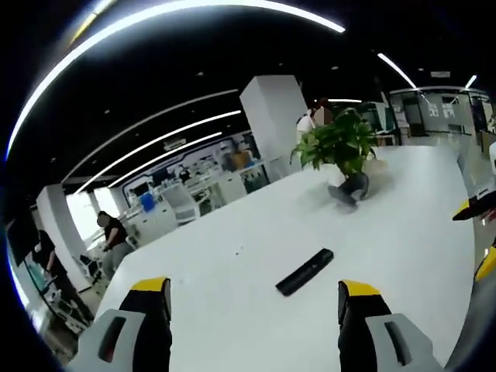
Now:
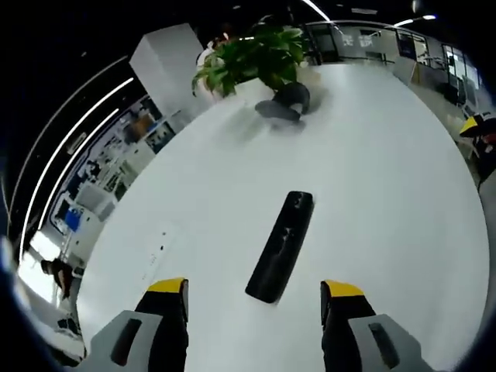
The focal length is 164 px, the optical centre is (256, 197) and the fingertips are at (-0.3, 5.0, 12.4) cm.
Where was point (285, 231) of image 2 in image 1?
[312, 266]
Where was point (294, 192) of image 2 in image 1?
[325, 249]
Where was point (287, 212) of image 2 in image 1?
[316, 257]
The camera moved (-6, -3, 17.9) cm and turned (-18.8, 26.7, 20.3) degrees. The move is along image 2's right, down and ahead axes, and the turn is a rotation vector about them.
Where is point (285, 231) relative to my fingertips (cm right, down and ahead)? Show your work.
Match in image 1: (312, 266)
Lens distortion: too large to triangulate
Depth by eye ≈ 20.8 cm
Right of the camera ≈ 3.8 cm
Down from the camera ≈ 4.4 cm
Offset = (right, down, depth) - fingertips = (3.8, 4.4, 20.8) - (-0.3, 5.0, 12.4) = (4.1, -0.6, 8.4) cm
Between the fingers? no
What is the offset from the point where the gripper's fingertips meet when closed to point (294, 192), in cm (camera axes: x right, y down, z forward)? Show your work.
Match in image 1: (325, 249)
Lens distortion: too large to triangulate
Depth by eye ≈ 24.0 cm
Right of the camera = (x - centre x) * depth / focal length = (294 - 256) * 24.0 / 164 = 5.6 cm
Down from the camera = (y - centre y) * depth / focal length = (192 - 197) * 24.0 / 164 = -0.7 cm
Offset = (right, down, depth) - fingertips = (5.6, -0.7, 24.0) - (-0.3, 5.0, 12.4) = (5.9, -5.7, 11.6) cm
Between the fingers? no
